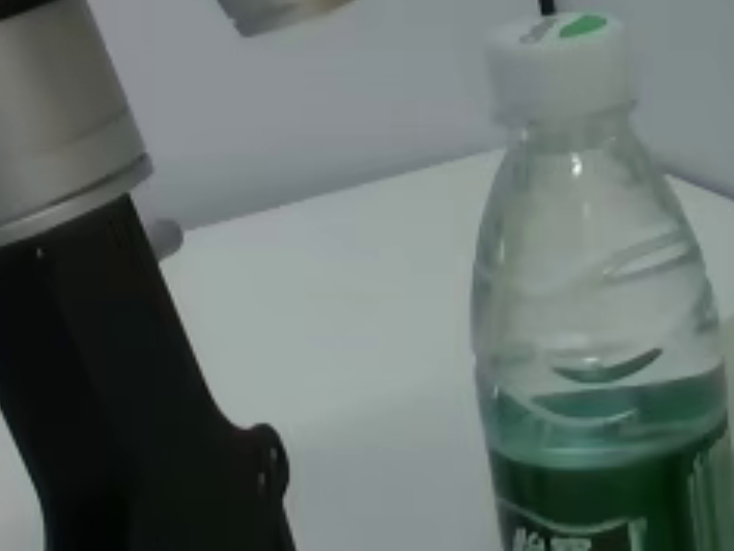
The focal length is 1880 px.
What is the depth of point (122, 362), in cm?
39.4
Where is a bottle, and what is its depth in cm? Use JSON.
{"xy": [589, 297], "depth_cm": 43.4}
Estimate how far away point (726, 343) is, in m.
0.59
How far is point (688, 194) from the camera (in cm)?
88.6
